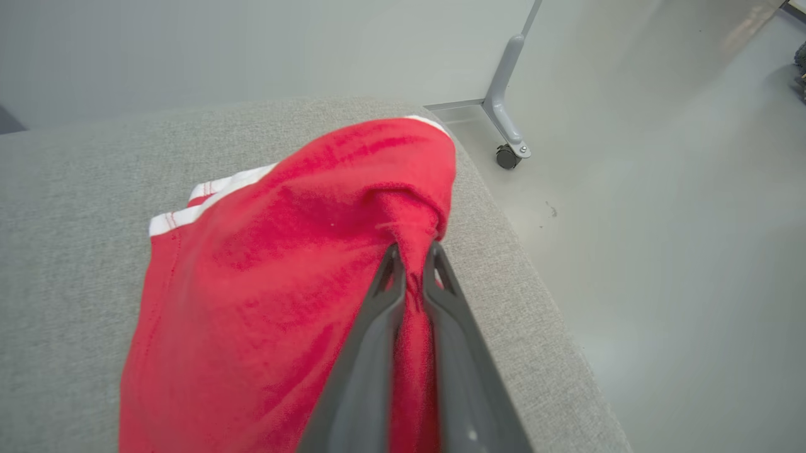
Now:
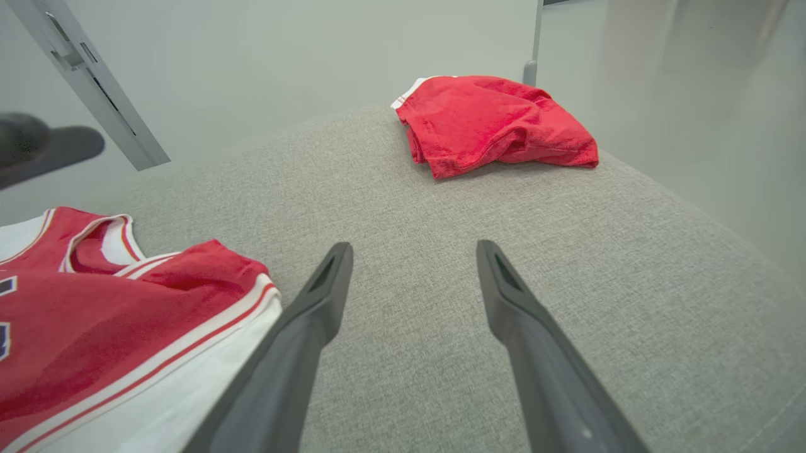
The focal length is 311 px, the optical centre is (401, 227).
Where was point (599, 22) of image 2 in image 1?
out of view
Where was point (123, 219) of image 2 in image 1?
out of view
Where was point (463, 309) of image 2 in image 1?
out of view
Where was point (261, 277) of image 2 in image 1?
out of view
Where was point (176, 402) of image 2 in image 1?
out of view
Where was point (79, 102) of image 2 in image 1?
out of view
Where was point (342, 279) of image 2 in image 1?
moved
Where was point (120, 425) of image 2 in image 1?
out of view
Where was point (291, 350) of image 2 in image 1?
on the gripper
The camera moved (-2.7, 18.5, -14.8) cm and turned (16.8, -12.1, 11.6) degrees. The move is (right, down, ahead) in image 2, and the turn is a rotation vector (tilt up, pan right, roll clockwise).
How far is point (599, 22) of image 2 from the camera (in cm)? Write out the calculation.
In image 1: out of view, so can't triangulate
Estimated depth ≈ 231.8 cm
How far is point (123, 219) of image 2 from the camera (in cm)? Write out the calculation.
In image 1: out of view, so can't triangulate
Estimated depth ≈ 28.1 cm
